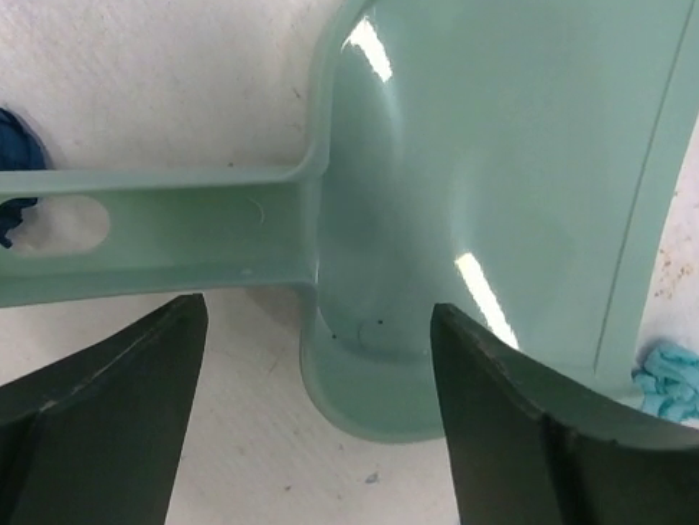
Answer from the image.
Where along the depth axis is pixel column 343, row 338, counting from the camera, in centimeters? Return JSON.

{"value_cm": 18.2}

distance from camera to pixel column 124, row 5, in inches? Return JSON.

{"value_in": 5.3}

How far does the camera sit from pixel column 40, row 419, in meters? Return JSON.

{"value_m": 0.069}

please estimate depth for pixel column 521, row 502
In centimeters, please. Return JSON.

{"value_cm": 7.5}

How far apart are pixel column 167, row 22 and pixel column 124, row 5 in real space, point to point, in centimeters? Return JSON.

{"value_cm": 1.1}

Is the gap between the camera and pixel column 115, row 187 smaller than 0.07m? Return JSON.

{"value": false}

